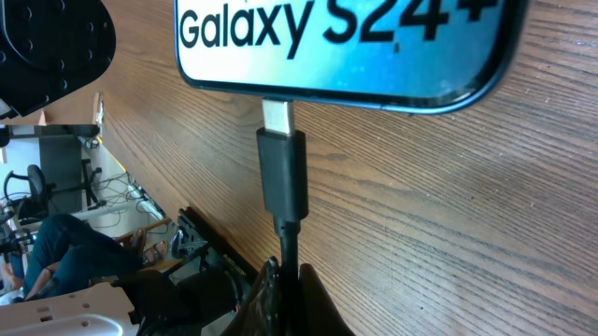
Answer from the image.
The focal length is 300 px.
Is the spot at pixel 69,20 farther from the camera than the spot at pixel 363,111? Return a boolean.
false
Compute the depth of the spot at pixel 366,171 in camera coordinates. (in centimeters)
28.5 cm
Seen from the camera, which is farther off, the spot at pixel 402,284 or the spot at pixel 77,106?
the spot at pixel 77,106
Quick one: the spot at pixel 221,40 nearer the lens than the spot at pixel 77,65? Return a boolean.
true
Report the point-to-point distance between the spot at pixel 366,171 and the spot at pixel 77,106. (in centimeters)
74.7 cm
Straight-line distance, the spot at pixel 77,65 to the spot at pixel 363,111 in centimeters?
21.5 cm
